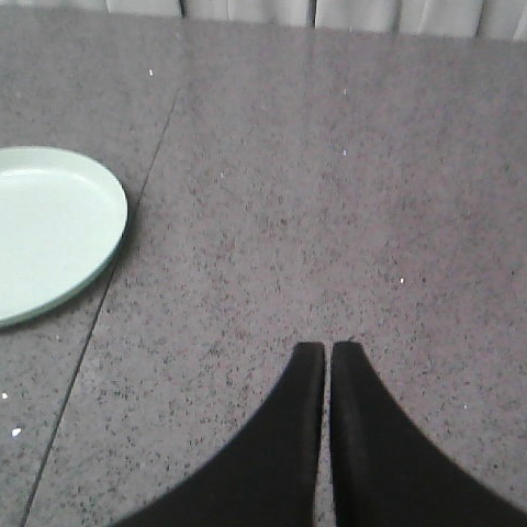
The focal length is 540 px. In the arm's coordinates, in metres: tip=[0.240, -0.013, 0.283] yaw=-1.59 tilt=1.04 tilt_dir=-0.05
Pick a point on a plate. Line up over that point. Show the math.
Plate: at (34, 233)
Spot straight below the gripper: below the image
Offset right in the image ≈ -0.215 m
Offset up in the image ≈ 0.217 m
Image right, in the arm's axes = (cos(yaw), sin(yaw)) = (cos(-1.59), sin(-1.59)) = (-0.019, -1.000)
Image up, in the arm's axes = (-sin(yaw), cos(yaw)) = (1.000, -0.019)
Move = offset right × image right + offset up × image up = -0.215 × (-0.019, -1.000) + 0.217 × (1.000, -0.019) = (0.221, 0.211) m
New position = tip + move = (0.240, -0.013) + (0.221, 0.211) = (0.461, 0.198) m
Length of the move = √(0.221² + 0.211²) = 0.306 m
Lined up already (within 0.02 m)? 0.306 ≥ 0.02, so no
